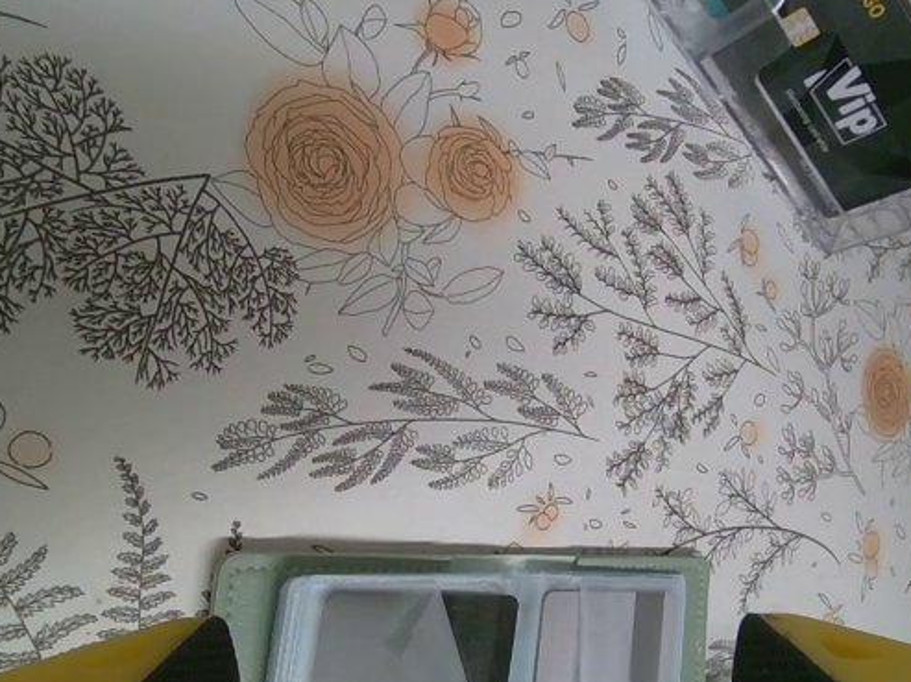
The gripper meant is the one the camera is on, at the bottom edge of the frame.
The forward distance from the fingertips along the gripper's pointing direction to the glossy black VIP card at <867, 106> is 8 in.
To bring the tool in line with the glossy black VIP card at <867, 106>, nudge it right.
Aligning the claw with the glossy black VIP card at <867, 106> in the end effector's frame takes 5 in to the right and 2 in up.
